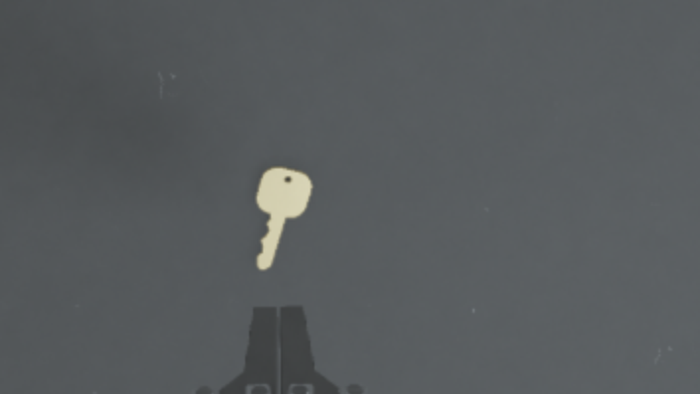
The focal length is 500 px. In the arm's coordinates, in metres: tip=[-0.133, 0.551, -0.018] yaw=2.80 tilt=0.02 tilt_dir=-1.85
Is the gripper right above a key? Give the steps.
Key: pixel (279, 204)
Where the gripper would land: (277, 220)
Error right in the picture ≈ 0.001 m
Error up in the picture ≈ 0.009 m
Picture right, in the arm's axes = (cos(yaw), sin(yaw)) = (cos(2.80), sin(2.80)) = (-0.942, 0.335)
Picture up, in the arm's axes = (-sin(yaw), cos(yaw)) = (-0.335, -0.942)
Move = error right × picture right + error up × picture up = 0.001 × (-0.942, 0.335) + 0.009 × (-0.335, -0.942) = (-0.004, -0.008) m
Target = tip + move = (-0.133, 0.551) + (-0.004, -0.008) = (-0.137, 0.543) m
Distance to move = √((-0.004)² + (-0.008)²) = 0.009 m
Lined up (within 0.02 m)? 0.009 < 0.02, so yes
